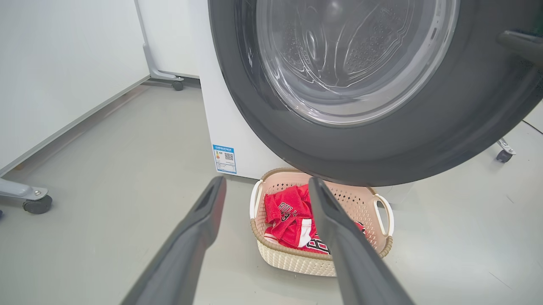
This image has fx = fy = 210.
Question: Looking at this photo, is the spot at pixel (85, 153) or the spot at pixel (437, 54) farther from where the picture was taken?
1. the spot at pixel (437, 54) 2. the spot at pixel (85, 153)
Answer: 2.

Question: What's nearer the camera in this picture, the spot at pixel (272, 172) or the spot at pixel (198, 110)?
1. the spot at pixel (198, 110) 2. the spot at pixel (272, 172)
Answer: 2.

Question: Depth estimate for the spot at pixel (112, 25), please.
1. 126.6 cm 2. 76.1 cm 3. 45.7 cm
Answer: 2.

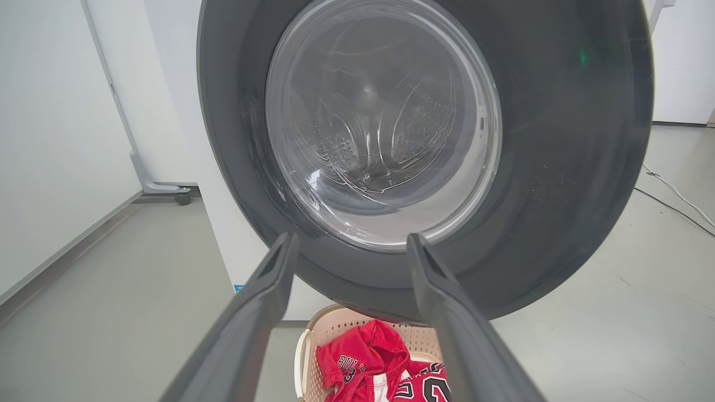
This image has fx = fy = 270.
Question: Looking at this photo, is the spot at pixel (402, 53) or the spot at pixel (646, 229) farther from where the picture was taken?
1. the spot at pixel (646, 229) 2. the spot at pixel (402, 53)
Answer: 1.

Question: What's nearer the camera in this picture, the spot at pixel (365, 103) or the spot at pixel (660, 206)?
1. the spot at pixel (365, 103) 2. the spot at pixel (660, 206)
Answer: 1.

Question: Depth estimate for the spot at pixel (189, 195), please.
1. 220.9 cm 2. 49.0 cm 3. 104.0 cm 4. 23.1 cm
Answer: 3.

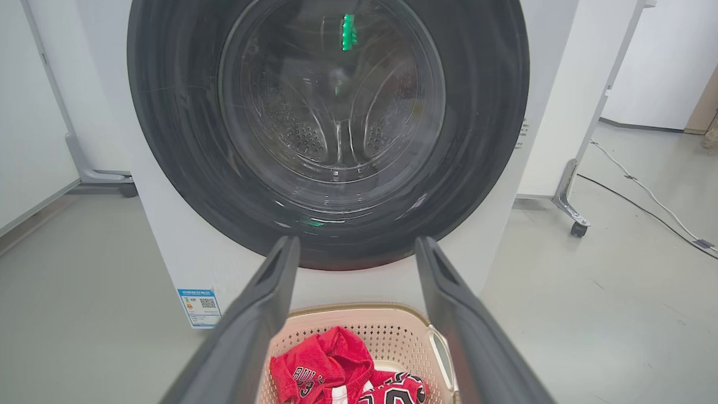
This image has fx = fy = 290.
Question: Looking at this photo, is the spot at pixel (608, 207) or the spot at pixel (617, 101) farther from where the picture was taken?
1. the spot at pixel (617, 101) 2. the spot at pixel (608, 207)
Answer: 1.

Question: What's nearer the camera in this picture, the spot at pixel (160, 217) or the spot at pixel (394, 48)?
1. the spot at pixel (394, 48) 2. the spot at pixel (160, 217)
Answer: 1.

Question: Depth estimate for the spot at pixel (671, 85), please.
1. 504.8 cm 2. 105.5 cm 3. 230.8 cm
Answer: 3.

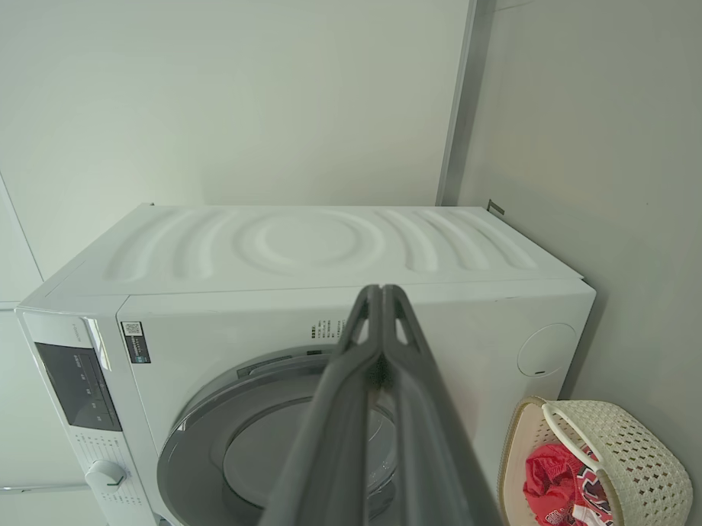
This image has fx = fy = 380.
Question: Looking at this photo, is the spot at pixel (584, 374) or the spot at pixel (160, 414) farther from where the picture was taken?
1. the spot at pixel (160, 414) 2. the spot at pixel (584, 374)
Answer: 2.

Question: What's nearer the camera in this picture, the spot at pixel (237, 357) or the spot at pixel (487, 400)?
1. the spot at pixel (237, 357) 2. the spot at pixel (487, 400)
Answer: 1.

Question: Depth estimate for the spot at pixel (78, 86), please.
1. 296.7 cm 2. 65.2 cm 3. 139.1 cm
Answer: 2.

